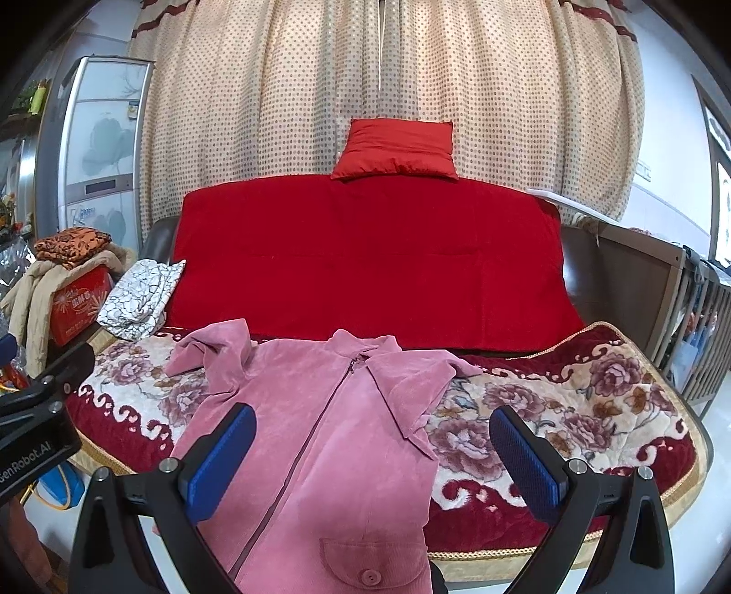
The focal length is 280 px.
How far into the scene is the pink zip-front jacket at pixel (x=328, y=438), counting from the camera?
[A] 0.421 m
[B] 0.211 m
[A]

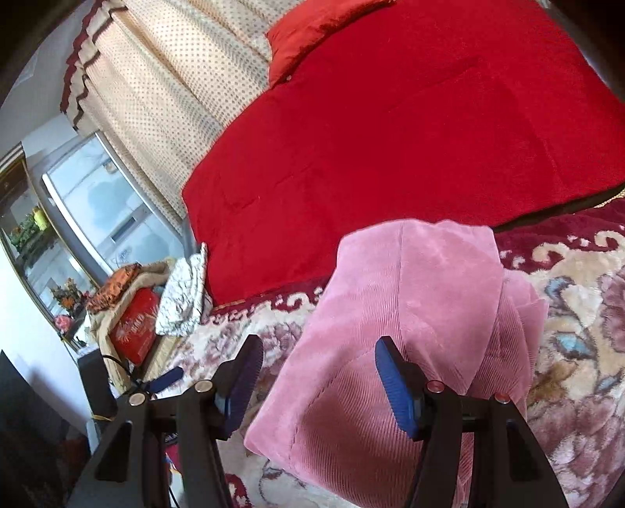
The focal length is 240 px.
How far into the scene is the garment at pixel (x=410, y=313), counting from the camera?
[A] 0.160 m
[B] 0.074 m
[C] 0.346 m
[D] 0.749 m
[A]

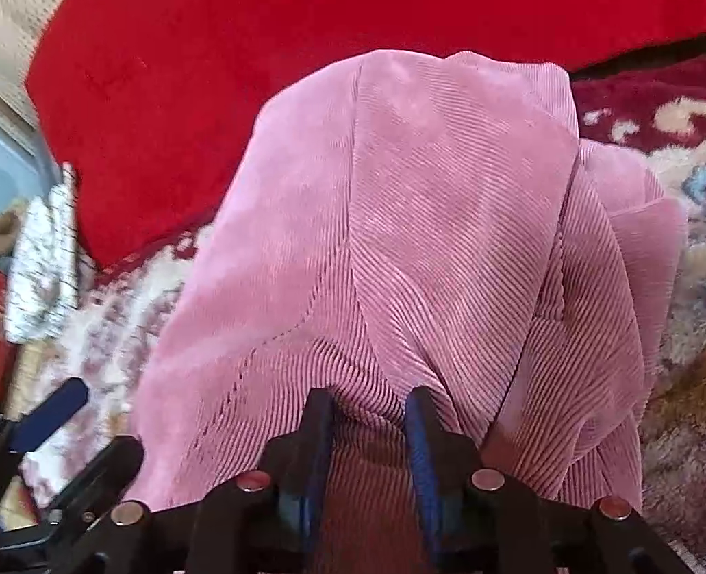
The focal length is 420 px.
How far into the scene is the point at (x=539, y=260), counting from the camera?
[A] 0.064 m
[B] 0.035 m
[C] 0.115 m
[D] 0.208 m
[C]

